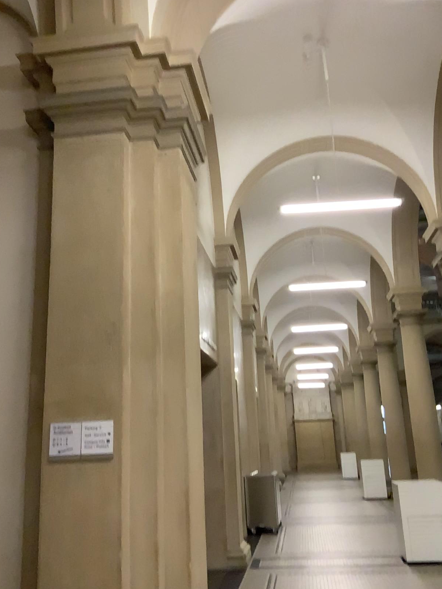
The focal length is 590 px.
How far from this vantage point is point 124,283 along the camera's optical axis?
411 centimetres

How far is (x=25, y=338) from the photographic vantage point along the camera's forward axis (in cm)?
438

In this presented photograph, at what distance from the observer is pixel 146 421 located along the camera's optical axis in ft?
13.1

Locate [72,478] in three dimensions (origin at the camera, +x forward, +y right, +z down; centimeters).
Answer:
(380, -95, 118)

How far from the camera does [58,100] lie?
445 cm

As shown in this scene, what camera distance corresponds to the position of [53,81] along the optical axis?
179 inches

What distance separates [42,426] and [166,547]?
1130mm

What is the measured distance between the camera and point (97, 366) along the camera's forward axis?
3.96m

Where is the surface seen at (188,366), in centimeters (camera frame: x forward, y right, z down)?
(441, -25, 54)

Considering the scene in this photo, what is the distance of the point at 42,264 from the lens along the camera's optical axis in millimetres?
4486

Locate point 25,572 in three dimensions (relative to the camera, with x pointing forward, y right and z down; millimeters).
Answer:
(3779, -1237, 1759)

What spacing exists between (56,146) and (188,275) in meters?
1.41

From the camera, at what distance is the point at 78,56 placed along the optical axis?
179 inches

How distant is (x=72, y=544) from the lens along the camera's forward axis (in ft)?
12.1

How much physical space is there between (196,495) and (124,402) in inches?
32.5

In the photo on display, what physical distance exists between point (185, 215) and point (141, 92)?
1.03m

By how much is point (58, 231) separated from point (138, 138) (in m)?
0.95
